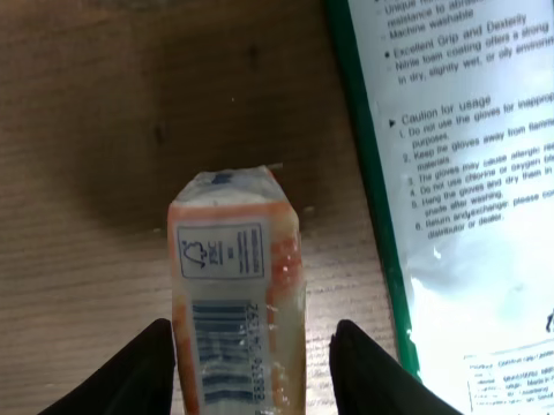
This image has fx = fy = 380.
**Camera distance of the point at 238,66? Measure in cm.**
11.3

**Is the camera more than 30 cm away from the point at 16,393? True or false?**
false

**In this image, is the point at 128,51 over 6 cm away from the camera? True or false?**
true

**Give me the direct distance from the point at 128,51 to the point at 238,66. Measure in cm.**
3.4

